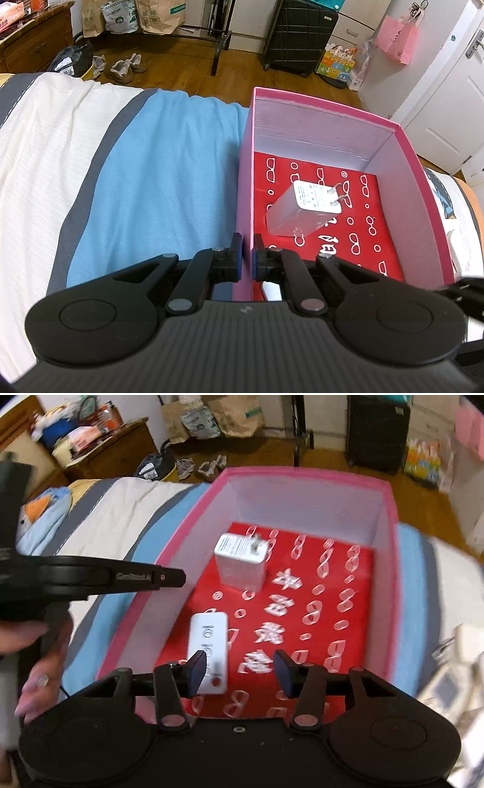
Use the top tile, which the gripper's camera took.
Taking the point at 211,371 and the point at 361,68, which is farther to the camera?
the point at 361,68

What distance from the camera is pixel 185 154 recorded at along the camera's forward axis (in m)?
0.284

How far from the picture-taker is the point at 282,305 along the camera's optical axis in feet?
0.197

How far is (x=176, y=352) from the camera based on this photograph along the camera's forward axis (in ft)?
0.135

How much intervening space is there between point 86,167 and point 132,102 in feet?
0.467

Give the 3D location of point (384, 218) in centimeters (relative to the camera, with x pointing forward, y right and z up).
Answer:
(26.5, 19.2, -4.2)

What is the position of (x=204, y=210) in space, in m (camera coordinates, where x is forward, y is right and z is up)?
(0.251, -0.045, -0.025)

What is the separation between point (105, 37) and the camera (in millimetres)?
1150

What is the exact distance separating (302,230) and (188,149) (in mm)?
176

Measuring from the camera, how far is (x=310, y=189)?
18.7 centimetres

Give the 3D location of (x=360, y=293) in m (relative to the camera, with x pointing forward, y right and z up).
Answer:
(0.060, 0.037, -0.034)

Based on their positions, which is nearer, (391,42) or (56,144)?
(56,144)

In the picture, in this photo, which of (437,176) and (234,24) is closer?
(437,176)

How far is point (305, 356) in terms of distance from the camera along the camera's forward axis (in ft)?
0.133

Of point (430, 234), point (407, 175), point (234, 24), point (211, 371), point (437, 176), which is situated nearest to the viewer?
point (211, 371)

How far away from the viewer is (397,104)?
40.87 inches

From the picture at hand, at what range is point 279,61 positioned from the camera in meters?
1.233

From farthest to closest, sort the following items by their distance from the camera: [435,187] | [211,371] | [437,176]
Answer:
[437,176] > [435,187] > [211,371]

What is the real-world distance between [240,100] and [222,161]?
85.9 centimetres

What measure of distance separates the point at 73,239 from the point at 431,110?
1593 millimetres

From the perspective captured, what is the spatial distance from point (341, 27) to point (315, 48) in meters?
0.339

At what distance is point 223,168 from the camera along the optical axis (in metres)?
0.285

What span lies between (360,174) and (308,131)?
108mm
